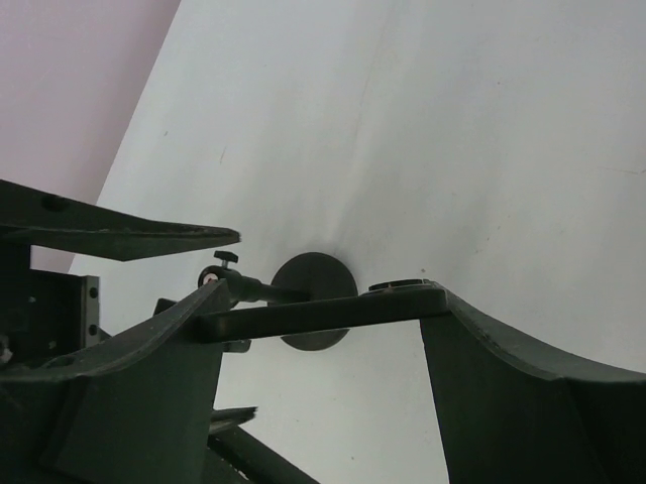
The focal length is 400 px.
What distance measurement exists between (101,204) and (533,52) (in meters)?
0.68

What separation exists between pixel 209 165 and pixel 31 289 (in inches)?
16.55

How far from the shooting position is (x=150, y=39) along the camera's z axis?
2.425ft

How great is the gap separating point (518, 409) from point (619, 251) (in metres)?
0.35

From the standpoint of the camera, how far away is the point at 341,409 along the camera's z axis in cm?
42.2

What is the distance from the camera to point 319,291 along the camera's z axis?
45.4 centimetres

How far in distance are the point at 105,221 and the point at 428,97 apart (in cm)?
38.9

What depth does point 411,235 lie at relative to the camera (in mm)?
430

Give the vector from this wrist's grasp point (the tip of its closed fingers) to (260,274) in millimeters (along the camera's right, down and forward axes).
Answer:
(-84, 22, 355)

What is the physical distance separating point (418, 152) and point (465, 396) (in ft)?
1.25

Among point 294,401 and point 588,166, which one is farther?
point 294,401

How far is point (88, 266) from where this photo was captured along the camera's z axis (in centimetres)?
66.5

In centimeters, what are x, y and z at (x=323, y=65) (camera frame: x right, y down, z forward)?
(-0.6, -24.5, 53.6)

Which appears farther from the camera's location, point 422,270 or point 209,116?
point 209,116

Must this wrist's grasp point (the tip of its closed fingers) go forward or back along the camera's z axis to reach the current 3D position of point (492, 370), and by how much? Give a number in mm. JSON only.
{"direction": "back", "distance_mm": 66}

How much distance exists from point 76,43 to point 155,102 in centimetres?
14.8

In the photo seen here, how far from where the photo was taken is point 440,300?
0.368 ft

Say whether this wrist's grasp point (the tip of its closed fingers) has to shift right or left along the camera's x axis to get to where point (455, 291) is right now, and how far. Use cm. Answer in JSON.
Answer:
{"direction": "right", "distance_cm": 13.0}

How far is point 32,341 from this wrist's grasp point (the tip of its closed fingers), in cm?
14.9

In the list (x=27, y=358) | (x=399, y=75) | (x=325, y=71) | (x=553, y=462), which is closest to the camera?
(x=553, y=462)

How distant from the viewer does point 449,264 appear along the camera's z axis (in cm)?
40.5

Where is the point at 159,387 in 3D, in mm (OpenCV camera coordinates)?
(-37, 31, 86)

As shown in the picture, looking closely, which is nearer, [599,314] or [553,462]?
[553,462]

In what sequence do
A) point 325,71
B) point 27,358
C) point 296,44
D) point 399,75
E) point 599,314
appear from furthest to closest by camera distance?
point 296,44
point 325,71
point 399,75
point 599,314
point 27,358

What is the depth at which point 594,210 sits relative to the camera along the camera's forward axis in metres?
0.36

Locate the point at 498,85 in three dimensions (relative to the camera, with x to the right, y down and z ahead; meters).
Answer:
(0.185, -0.173, 0.425)

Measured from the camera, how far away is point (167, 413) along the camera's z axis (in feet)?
0.29
